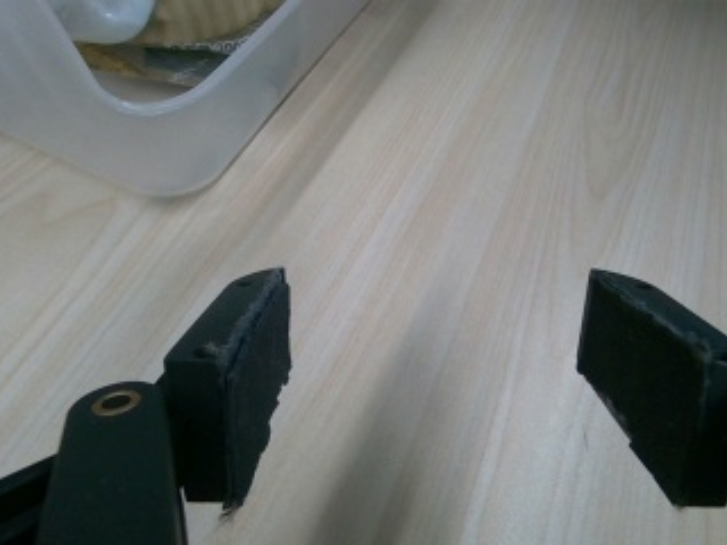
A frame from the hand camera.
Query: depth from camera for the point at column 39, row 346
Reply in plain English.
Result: About 153 mm.
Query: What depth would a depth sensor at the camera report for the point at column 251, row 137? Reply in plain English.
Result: Somewhere near 198 mm.
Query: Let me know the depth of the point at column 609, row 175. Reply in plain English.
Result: 214 mm or so.
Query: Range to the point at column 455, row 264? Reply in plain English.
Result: Approximately 183 mm.
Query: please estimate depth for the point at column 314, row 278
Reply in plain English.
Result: Depth: 174 mm.
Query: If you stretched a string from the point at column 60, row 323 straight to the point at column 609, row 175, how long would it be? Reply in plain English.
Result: Looks like 220 mm.
